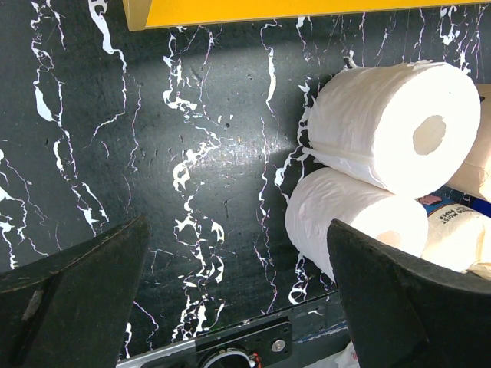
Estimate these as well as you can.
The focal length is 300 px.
Which side of the photo, top or bottom, should a crop start from so that the cream-wrapped roll seen at column 327, row 195 disappears before the white roll seen at column 394, row 126?
bottom
Moving sideways at a steady speed, the white roll seen at column 394, row 126 would exit the picture slowest by heading which way, left or right?
left
